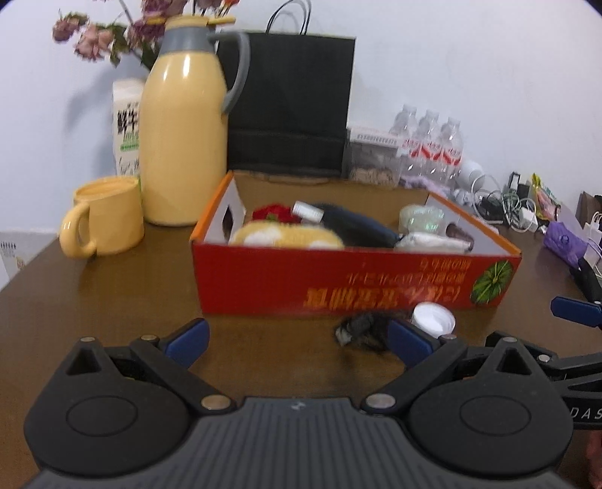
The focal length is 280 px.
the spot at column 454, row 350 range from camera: 8 centimeters
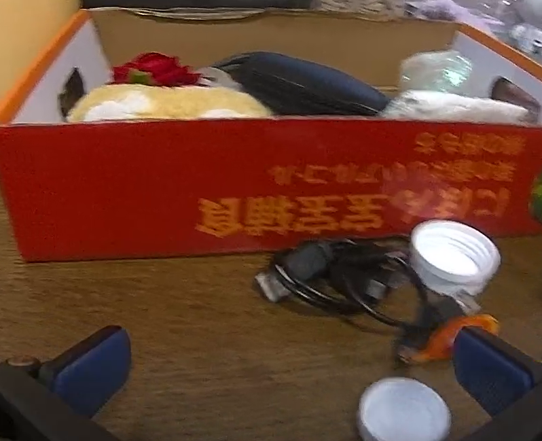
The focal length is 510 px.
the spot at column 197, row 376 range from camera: 18 centimeters
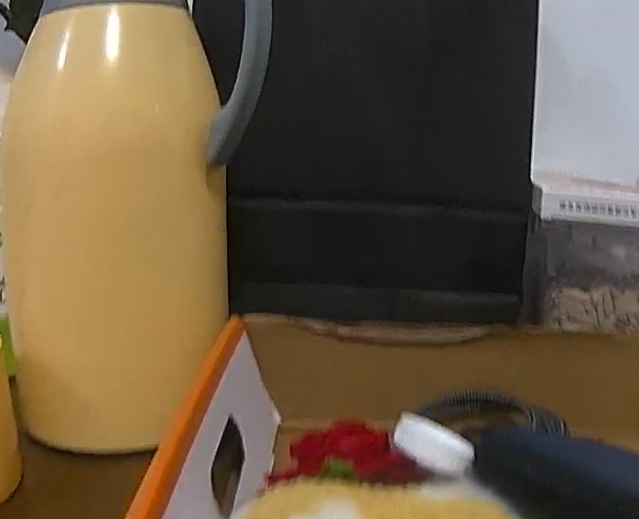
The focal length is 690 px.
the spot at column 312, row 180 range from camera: 50 centimeters
